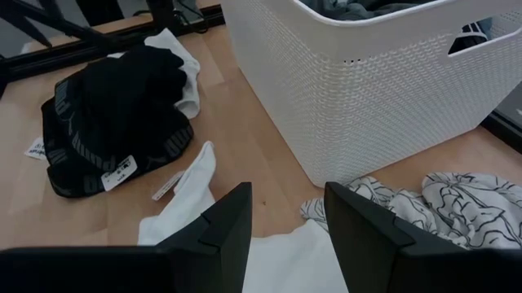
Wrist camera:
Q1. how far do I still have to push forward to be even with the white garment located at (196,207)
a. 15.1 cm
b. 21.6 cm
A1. a. 15.1 cm

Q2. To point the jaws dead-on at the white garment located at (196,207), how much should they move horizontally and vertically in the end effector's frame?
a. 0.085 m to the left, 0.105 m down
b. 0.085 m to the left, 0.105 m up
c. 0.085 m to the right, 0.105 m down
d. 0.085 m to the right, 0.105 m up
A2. a. 0.085 m to the left, 0.105 m down

